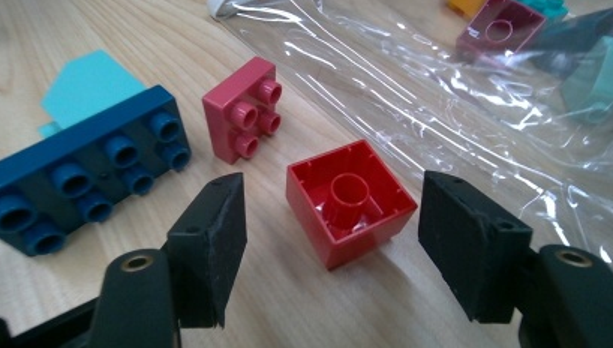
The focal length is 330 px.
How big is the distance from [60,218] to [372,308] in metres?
0.104

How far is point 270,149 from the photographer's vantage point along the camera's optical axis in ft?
0.463

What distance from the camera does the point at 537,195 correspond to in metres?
0.137

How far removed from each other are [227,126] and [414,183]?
79 millimetres

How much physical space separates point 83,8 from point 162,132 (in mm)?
144

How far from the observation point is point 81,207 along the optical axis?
0.345 feet

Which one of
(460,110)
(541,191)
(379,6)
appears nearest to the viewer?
(541,191)

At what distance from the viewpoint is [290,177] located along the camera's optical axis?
0.109 meters

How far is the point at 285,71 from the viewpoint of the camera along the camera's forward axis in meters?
0.174

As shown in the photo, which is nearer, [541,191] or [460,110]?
[541,191]

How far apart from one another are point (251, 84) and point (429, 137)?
0.284 feet

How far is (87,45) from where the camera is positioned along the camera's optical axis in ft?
0.565

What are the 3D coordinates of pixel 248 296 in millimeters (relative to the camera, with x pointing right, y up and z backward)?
(-19, -39, -104)

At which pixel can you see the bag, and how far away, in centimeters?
(456,117), 16.2 centimeters

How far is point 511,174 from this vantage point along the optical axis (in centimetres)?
14.3

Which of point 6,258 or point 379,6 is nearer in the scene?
point 6,258

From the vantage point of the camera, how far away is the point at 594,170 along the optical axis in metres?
0.148

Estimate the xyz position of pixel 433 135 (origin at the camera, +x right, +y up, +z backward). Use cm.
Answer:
(6.0, 1.8, -15.4)
